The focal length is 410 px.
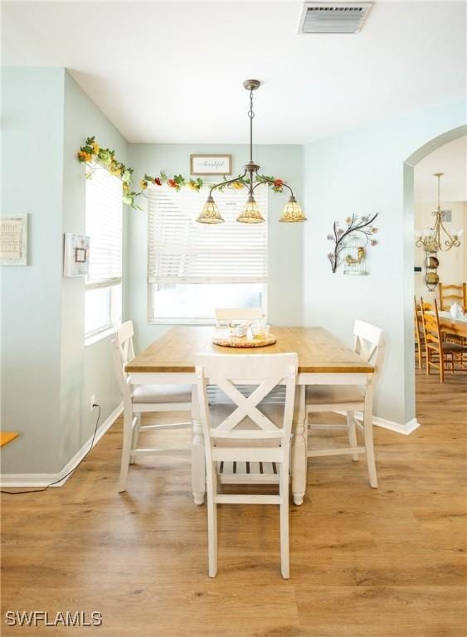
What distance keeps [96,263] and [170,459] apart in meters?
1.64

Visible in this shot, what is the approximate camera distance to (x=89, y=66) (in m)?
2.52

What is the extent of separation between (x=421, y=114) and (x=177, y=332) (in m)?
2.58

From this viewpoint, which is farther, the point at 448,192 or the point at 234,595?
the point at 448,192

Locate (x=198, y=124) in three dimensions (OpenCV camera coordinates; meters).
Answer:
(-0.30, -1.67, 3.51)

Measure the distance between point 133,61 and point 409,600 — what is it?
3.09m

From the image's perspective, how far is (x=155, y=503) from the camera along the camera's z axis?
7.57 ft

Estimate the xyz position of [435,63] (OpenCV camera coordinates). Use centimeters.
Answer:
(124, -157, 251)

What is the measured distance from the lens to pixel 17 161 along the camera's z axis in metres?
2.45

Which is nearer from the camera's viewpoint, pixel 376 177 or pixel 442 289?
pixel 376 177

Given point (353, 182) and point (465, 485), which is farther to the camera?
point (353, 182)

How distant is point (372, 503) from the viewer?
2.30m

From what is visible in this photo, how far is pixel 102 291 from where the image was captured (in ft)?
11.8

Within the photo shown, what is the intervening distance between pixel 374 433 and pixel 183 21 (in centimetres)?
313

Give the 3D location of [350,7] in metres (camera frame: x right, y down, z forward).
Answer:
(0.56, -1.50, 1.96)

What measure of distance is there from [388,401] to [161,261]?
2536 millimetres

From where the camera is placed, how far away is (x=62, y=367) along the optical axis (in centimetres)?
255

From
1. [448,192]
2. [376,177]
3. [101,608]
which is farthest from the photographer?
[448,192]

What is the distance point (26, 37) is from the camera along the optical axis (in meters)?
2.20

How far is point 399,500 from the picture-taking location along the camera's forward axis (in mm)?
2342

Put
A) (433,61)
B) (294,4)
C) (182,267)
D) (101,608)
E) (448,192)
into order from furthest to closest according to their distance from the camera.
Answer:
(448,192) > (182,267) > (433,61) > (294,4) > (101,608)

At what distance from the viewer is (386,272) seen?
138 inches

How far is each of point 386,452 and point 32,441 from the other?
95.6 inches
